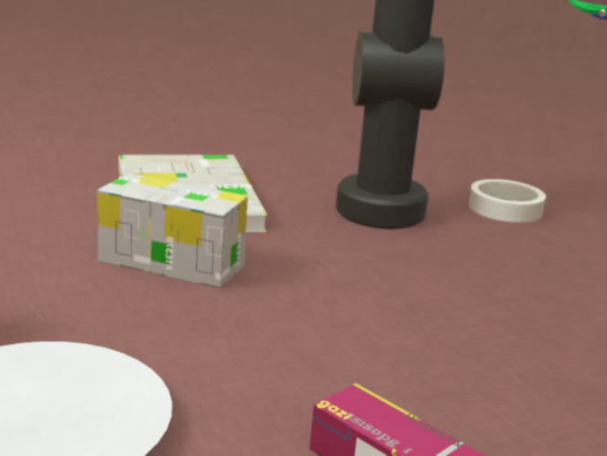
### Depth estimate for the box seen at [172, 229], please. Round it.
85 centimeters

### Is the spot at [368, 308] farther from the camera than the plate seen at [33, 404]? (yes/no)
yes

### Which is further off, the spot at [443, 313] or the spot at [104, 355]?
the spot at [443, 313]

### What distance is there between the plate seen at [33, 404] and the spot at [107, 384]? Round it.
6 centimeters

### Distance of the spot at [520, 157] from the lens? Round it.
137 centimeters

### Camera-to-spot at [168, 169] range? Round it.
112 centimeters

